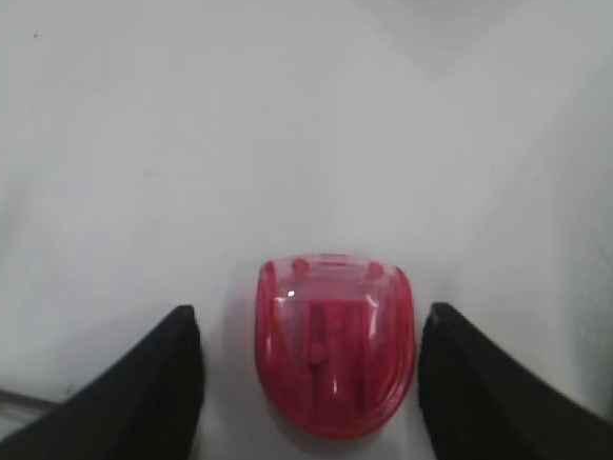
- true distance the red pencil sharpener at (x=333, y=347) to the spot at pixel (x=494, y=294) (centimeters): 5.5
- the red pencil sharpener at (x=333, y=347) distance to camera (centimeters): 11.8
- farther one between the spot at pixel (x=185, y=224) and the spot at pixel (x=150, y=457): spot at pixel (x=185, y=224)
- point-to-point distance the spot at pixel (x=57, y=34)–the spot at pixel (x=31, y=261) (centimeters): 6.4
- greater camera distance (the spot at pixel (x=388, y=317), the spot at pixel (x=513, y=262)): spot at pixel (x=513, y=262)
